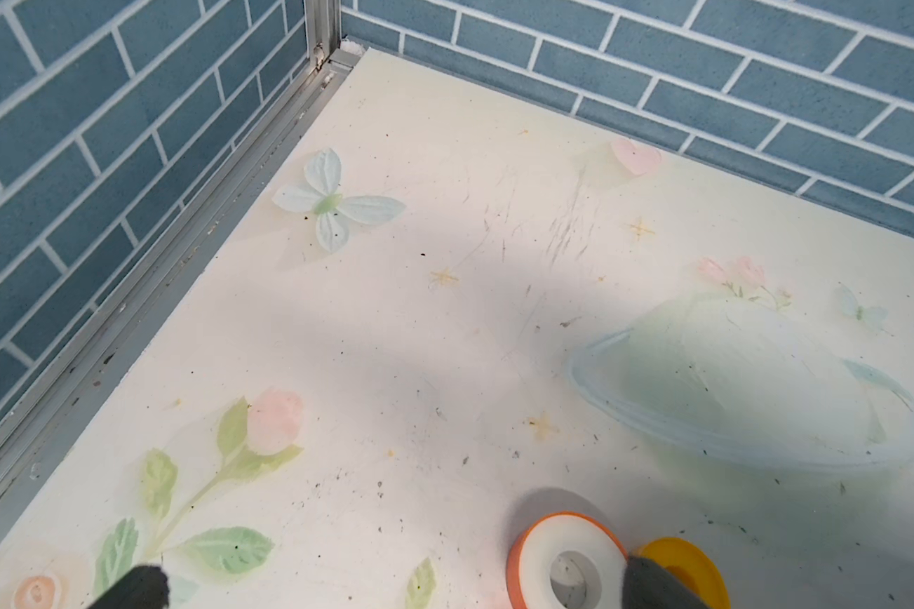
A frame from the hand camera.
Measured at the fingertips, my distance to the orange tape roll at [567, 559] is 26.2 cm.
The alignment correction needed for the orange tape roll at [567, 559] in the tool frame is 11.5 cm to the right and 18.9 cm down.
